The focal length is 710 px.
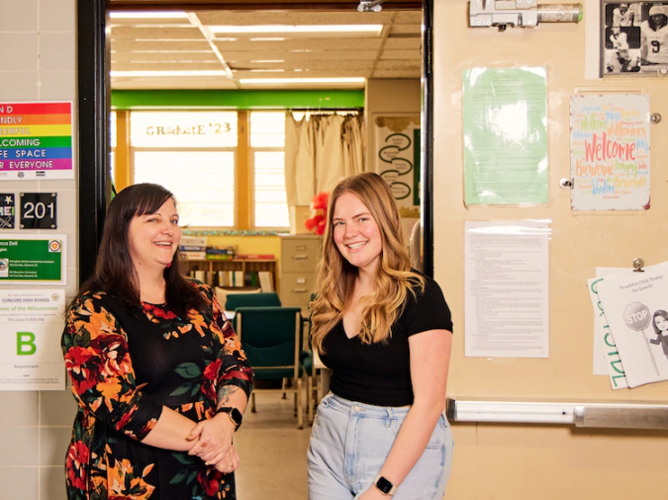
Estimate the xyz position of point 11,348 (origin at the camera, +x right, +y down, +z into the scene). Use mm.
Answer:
(-1037, 317, 2228)

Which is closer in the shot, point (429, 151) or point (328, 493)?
point (328, 493)

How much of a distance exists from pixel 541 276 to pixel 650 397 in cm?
48

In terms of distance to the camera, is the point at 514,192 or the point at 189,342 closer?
the point at 189,342

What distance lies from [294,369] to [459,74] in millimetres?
3634

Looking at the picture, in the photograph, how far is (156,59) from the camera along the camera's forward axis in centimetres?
651

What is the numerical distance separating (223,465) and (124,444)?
0.26m

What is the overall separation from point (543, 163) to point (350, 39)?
3.80 meters

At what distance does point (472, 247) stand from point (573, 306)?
35 centimetres

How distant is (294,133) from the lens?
8.70m

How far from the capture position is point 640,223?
87.0 inches

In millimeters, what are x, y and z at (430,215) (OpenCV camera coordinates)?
(299, -108, 2248)

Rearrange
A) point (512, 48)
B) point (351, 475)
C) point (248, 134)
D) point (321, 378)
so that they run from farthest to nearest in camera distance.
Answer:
point (248, 134) > point (321, 378) > point (512, 48) > point (351, 475)

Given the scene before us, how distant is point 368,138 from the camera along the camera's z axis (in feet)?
24.6

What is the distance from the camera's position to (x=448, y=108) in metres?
2.20

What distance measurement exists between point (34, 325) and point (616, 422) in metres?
1.80

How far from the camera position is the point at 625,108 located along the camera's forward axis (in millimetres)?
2187

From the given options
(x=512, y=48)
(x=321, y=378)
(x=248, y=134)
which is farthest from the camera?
(x=248, y=134)

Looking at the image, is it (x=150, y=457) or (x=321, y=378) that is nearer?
(x=150, y=457)

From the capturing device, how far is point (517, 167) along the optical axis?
2.21 metres

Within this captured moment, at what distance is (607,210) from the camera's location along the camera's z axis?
86.8 inches

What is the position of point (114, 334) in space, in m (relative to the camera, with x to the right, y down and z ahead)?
(-0.54, 0.21, 1.73)

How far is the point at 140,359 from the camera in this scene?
1.78 m
